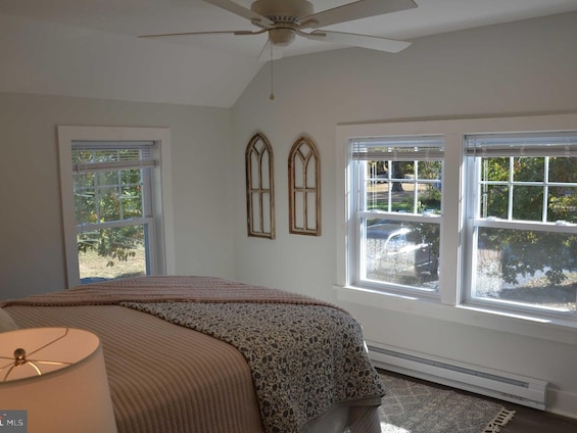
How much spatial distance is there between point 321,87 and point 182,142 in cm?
124

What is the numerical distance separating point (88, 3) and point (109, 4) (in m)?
0.11

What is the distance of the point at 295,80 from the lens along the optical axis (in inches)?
170

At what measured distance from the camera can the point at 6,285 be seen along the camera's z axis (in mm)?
3440

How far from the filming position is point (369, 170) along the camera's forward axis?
13.5ft

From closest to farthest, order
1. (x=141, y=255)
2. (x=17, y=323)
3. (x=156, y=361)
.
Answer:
(x=156, y=361) → (x=17, y=323) → (x=141, y=255)

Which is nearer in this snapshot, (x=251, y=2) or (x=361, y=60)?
(x=251, y=2)

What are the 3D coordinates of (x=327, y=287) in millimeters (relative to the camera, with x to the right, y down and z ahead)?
(316, 578, 4362)

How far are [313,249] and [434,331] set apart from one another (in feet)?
3.83

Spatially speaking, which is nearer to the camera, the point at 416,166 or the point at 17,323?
the point at 17,323

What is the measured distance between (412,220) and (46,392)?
3.25m

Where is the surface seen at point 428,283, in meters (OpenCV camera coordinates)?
(1.02, 0.49, 3.91)

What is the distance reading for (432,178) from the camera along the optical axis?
12.4 ft

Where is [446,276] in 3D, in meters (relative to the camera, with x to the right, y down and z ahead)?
(1.08, 0.41, 3.66)

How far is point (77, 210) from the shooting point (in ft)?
12.9

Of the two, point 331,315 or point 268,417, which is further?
point 331,315

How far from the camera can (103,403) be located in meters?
1.10

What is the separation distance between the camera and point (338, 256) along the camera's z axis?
4230 mm

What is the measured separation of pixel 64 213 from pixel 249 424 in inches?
89.5

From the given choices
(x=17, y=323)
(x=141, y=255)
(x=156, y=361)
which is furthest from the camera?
(x=141, y=255)

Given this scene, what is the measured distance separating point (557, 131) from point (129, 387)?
2.71 m

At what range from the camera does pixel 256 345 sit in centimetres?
222

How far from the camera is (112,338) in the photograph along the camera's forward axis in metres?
2.26
